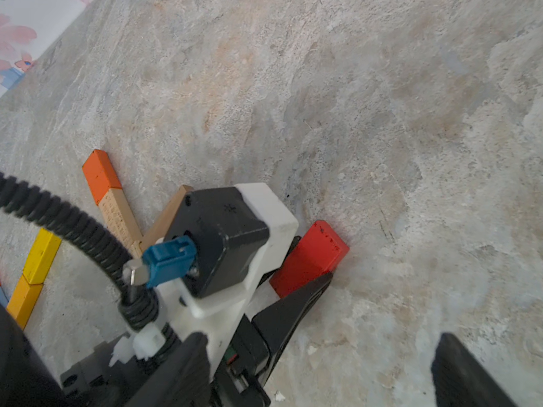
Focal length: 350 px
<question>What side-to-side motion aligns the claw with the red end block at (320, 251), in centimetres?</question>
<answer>Left: 0.4cm.</answer>
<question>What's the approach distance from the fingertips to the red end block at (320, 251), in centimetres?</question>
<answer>Roughly 13.7cm.</answer>
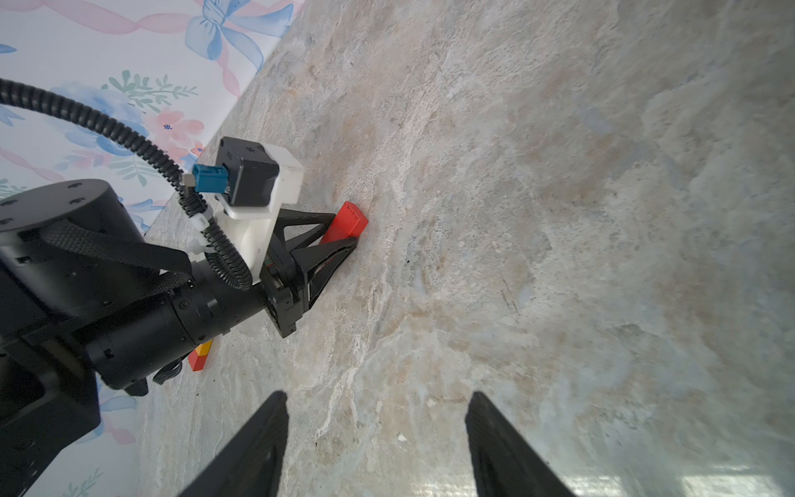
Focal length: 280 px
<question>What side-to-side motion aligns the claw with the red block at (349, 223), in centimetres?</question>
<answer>Left: 3.4cm.</answer>
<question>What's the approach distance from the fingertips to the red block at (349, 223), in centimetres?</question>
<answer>Roughly 20.4cm.</answer>
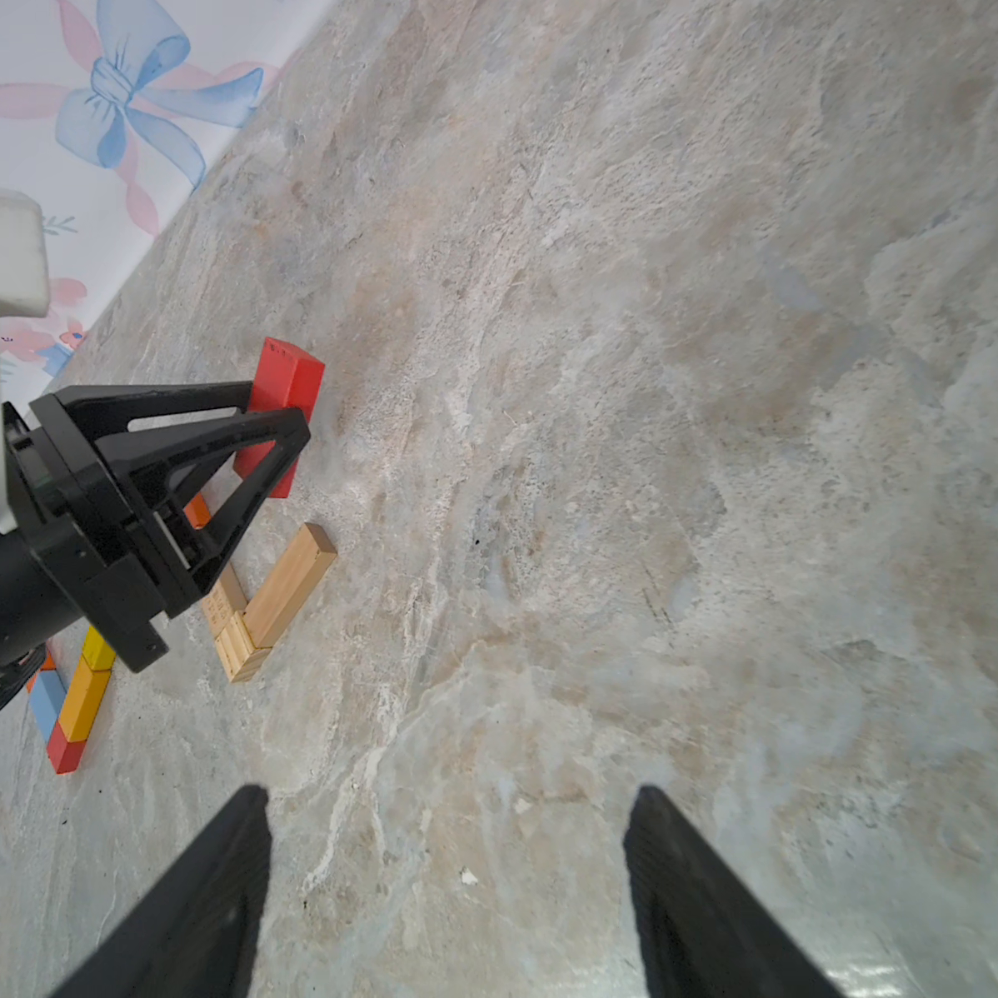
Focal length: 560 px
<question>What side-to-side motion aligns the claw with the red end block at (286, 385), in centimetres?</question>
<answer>Left: 7.3cm.</answer>
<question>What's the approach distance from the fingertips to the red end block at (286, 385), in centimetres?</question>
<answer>Roughly 17.1cm.</answer>
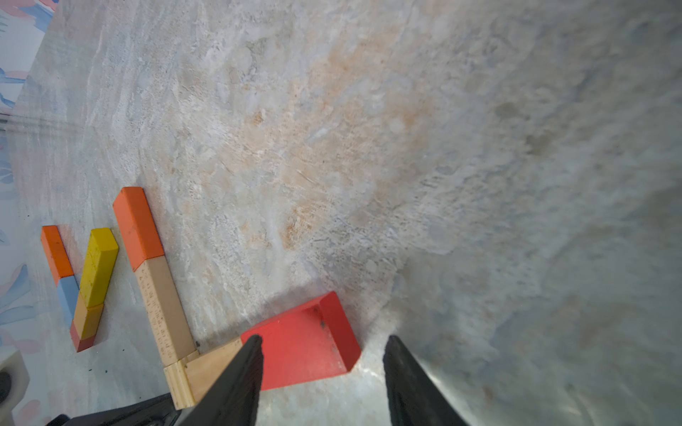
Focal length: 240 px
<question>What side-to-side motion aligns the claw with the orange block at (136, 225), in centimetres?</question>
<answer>Left: 15.1cm.</answer>
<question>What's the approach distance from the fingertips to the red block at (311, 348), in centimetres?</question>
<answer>Roughly 0.8cm.</answer>
